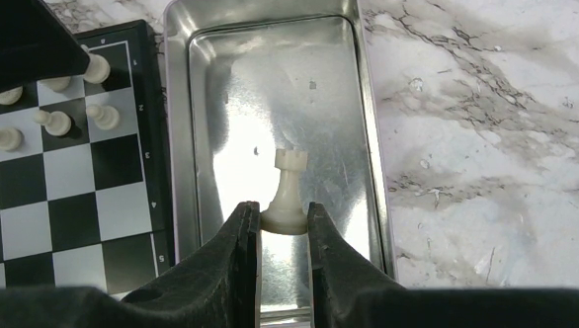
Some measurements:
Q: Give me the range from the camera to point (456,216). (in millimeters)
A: 267 mm
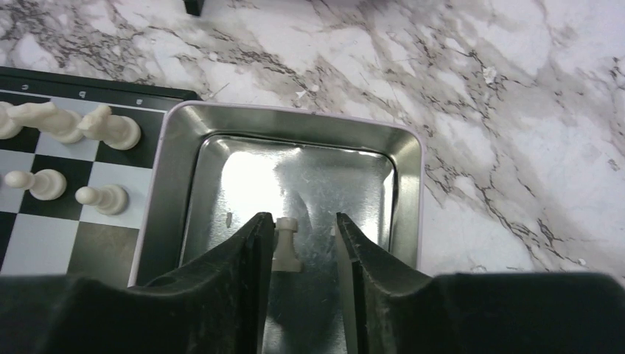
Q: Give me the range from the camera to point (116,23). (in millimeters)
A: 201 mm
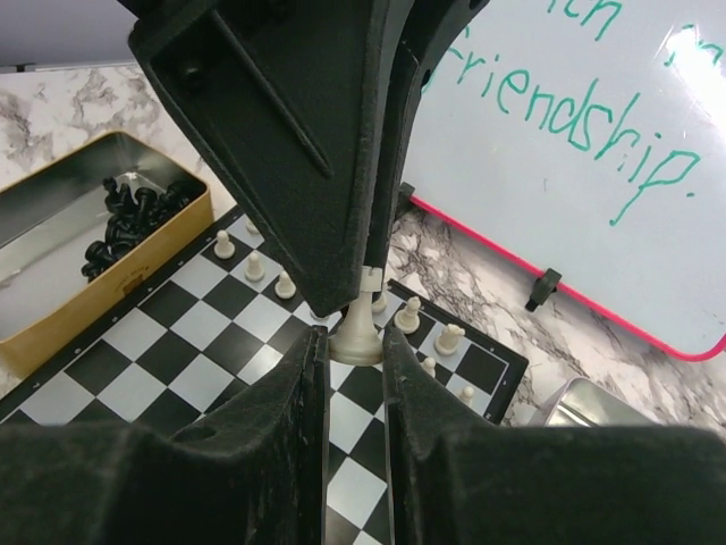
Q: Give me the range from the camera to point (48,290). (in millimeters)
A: 383 mm
